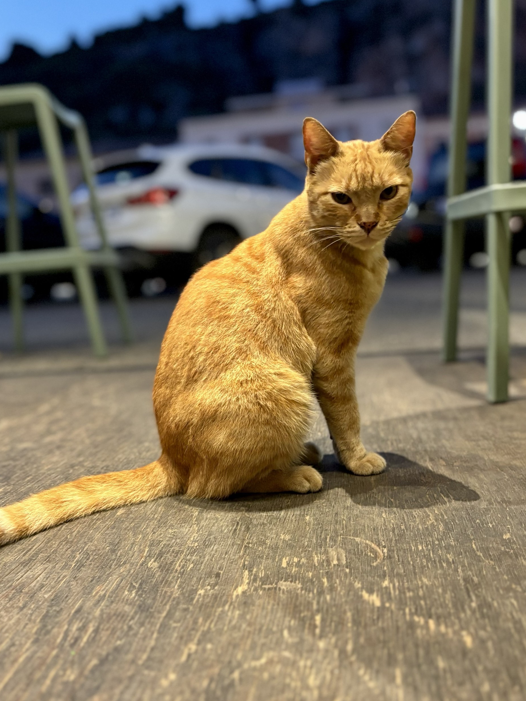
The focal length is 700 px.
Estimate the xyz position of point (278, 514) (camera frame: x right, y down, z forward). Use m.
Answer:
(0.03, 0.31, 1.29)

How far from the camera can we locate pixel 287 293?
1.44 meters

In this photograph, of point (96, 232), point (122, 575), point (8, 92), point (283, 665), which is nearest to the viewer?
point (283, 665)

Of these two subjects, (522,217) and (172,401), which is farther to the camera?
(522,217)

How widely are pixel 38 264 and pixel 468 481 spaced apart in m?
2.36

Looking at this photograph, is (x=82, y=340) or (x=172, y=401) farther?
(x=82, y=340)

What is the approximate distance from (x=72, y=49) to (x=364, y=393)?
80.8 feet

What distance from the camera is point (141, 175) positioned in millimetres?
6111

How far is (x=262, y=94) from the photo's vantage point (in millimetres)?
20819

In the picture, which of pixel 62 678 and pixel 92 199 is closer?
pixel 62 678

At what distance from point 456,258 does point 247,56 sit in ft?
76.2

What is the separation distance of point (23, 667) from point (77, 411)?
149cm

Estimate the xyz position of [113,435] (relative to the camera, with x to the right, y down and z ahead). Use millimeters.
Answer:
(-420, 239, 1937)

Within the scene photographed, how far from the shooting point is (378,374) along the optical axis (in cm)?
263

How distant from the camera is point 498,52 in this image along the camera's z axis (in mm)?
1980

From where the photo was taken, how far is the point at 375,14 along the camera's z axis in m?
23.7

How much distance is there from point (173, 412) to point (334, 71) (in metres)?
24.4

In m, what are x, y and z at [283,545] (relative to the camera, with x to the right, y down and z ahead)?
(0.03, 0.33, 1.15)

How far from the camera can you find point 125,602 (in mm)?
991

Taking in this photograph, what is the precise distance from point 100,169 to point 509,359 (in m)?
4.66

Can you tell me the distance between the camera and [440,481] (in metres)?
1.41

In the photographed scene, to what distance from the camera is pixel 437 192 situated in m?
7.25

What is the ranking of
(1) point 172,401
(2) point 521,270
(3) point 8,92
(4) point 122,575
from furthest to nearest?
(2) point 521,270
(3) point 8,92
(1) point 172,401
(4) point 122,575
